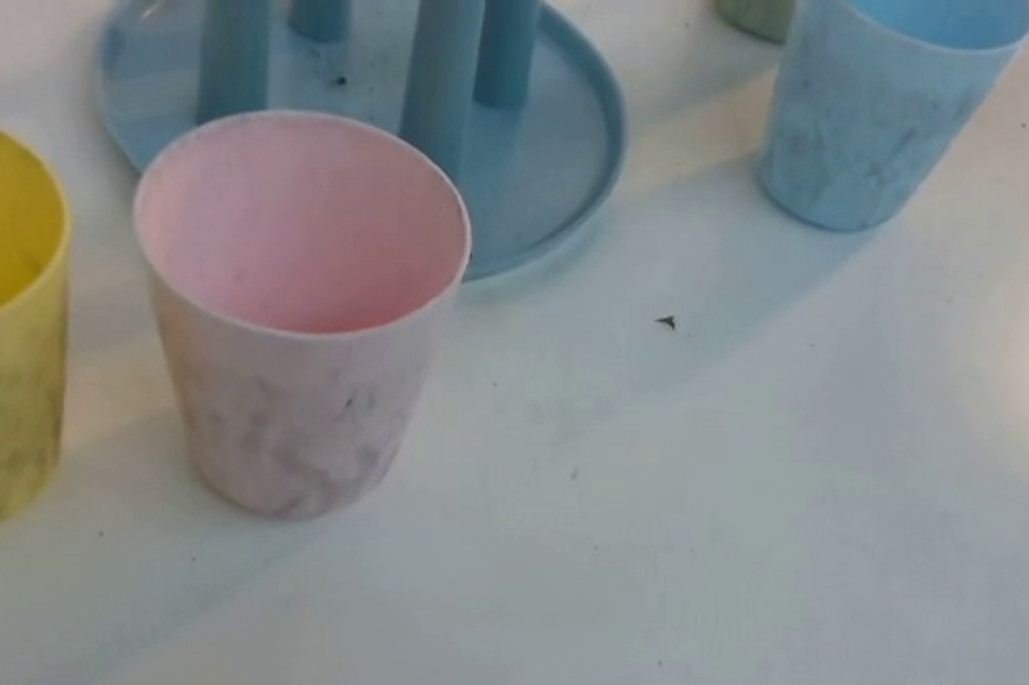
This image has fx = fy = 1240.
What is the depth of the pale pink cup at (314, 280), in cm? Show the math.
True size ~ 10.4 cm
Edges: (276, 112), (364, 494)
Size in pixels = sqrt((364 - 276)**2 + (494 - 112)**2) = 392 px
Depth = focal length * true size / size in pixels = 1240 * 10.4 / 392 = 32.9 cm
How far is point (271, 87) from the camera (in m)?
0.461
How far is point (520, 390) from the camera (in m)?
0.399
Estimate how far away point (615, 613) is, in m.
0.354
